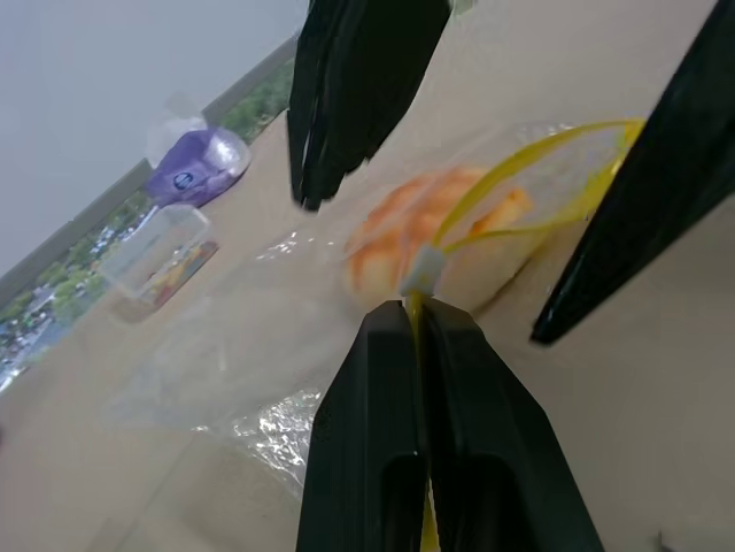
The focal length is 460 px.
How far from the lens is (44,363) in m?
0.430

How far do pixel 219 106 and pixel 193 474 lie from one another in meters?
0.667

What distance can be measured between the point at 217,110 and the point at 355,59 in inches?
28.31

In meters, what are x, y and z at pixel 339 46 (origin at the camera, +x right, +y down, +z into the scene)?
(-0.005, -0.044, 0.084)

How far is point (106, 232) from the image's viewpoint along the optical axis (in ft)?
2.124

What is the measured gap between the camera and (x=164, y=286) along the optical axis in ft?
1.259

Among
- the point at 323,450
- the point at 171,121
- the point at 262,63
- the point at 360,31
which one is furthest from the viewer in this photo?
the point at 262,63

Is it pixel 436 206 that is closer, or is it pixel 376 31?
pixel 376 31

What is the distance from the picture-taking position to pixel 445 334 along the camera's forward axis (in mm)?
78

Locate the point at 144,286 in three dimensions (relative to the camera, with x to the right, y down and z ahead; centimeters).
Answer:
(-19.5, 0.4, 39.2)

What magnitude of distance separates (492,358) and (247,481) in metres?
0.134

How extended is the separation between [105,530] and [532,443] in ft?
0.696

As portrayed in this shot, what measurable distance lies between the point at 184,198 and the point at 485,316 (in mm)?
444

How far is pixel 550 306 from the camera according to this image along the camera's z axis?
0.073 m

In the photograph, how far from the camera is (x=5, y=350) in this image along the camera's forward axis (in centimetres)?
56.5

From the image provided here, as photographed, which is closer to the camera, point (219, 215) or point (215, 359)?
point (215, 359)

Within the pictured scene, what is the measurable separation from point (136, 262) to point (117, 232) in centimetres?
27.7

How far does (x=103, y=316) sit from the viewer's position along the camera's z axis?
16.98 inches

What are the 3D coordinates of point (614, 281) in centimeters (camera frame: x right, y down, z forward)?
(3.8, 0.0, 6.9)

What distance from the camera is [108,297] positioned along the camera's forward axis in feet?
1.539

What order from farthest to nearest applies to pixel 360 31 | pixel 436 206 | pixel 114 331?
pixel 114 331 > pixel 436 206 > pixel 360 31

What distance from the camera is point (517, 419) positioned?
64 millimetres

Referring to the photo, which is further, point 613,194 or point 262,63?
point 262,63
